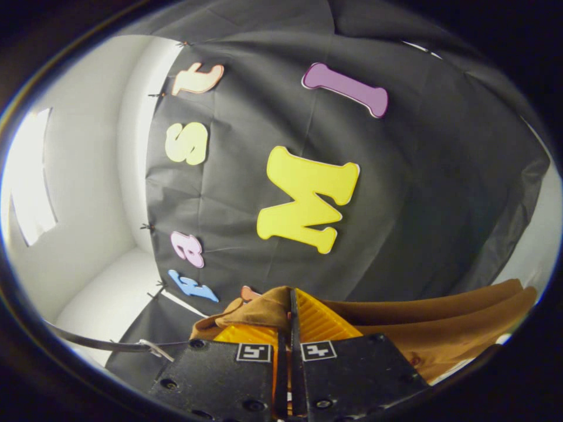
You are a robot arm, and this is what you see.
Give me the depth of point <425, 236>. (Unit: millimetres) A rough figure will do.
569 millimetres
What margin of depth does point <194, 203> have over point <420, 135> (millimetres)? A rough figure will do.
303 millimetres
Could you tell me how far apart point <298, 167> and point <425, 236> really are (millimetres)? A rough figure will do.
570 millimetres
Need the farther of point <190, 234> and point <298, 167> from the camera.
point <190, 234>
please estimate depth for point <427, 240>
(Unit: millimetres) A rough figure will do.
571 millimetres
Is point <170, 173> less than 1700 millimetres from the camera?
yes
